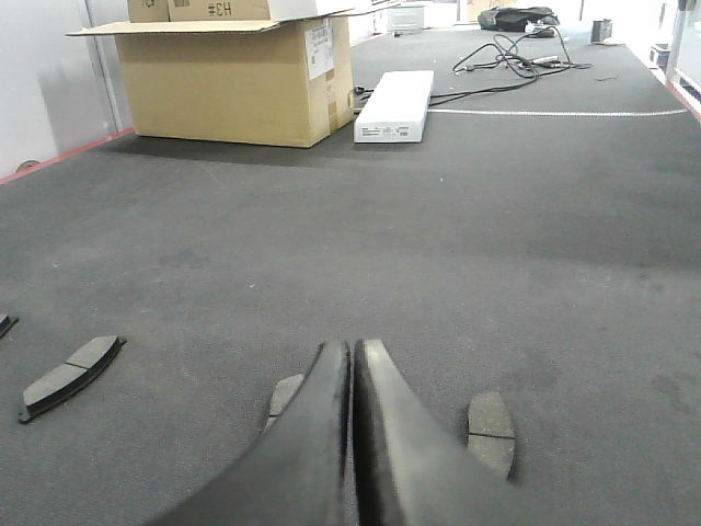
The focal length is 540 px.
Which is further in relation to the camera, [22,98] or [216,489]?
[22,98]

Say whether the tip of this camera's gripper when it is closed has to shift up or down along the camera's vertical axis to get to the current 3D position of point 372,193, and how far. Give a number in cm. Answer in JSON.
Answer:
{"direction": "up", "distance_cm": 11.5}

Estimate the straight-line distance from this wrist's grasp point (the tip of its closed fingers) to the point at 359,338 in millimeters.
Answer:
414

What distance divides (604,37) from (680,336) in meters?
2.135

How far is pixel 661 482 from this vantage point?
1.201ft

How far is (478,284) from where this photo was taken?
1.991 feet

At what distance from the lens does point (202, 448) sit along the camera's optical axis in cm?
41.7

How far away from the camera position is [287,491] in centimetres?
6.5

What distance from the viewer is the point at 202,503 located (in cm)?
6.2

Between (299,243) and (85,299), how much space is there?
26.3 centimetres

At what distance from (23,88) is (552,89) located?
1.291 metres

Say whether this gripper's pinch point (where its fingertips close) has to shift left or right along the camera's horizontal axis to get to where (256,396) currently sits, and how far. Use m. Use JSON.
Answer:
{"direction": "left", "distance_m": 0.080}

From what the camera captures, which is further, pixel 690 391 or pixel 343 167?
pixel 343 167

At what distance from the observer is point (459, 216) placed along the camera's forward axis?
0.776 m

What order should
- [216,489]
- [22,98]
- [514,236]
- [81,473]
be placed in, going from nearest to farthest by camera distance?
[216,489] < [81,473] < [514,236] < [22,98]

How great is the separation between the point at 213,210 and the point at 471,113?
737 mm

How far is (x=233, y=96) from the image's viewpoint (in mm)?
1124

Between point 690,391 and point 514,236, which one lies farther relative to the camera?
point 514,236

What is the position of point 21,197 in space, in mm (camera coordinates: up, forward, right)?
(84, 954, -575)

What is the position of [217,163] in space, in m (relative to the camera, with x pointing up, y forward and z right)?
(0.160, 1.063, -0.260)

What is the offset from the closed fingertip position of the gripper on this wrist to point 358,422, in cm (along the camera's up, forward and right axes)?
(-0.4, -1.6, 0.2)

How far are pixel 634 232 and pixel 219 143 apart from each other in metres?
0.850

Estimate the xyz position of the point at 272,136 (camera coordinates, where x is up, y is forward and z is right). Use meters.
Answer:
(0.229, 1.135, -0.163)

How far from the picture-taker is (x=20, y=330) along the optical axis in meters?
0.576

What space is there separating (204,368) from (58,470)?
137 millimetres

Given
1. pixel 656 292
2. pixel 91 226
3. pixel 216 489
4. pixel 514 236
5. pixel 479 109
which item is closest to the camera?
pixel 216 489

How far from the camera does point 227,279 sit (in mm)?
647
